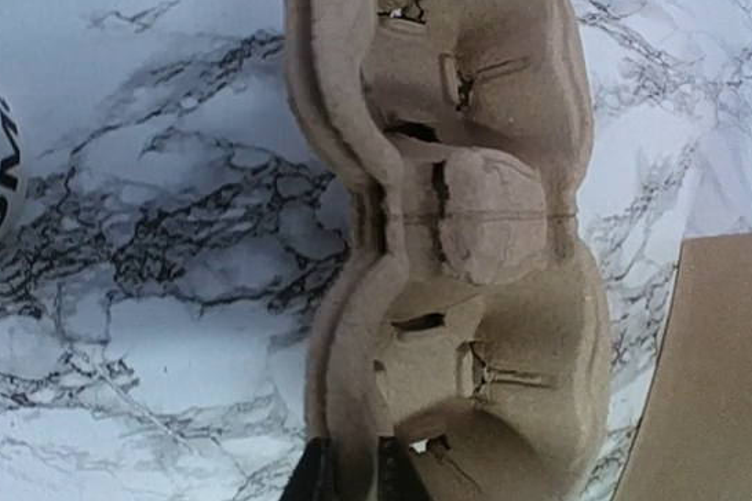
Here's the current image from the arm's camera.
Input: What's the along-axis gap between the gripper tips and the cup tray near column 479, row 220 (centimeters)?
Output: 3.7 centimeters
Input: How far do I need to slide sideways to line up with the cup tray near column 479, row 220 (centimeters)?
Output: Right: 3.0 centimeters
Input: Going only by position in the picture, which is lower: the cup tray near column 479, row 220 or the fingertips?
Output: The fingertips
